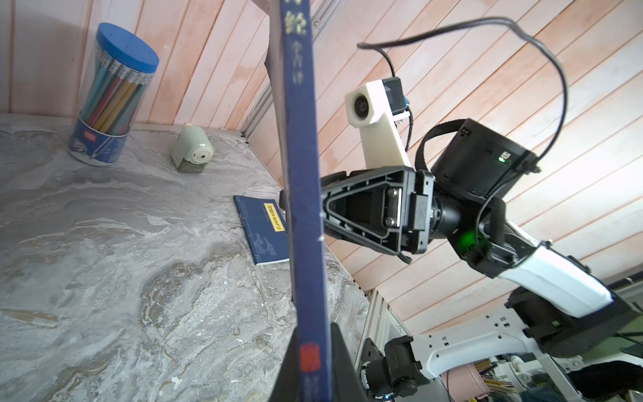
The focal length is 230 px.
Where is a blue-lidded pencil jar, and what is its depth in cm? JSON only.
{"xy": [117, 80], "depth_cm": 30.5}
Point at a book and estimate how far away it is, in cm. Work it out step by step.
Pixel: (262, 219)
Opposite edges: (255, 198), (276, 262)
Apparent size = √((276 - 255)² + (262 - 198)²) = 67 px
True size ≈ 17.9 cm
Depth = focal length · true size / apparent size = 230 · 17.9 / 67 = 61.4 cm
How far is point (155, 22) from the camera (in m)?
0.414
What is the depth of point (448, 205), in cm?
22.5
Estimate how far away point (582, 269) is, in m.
0.308
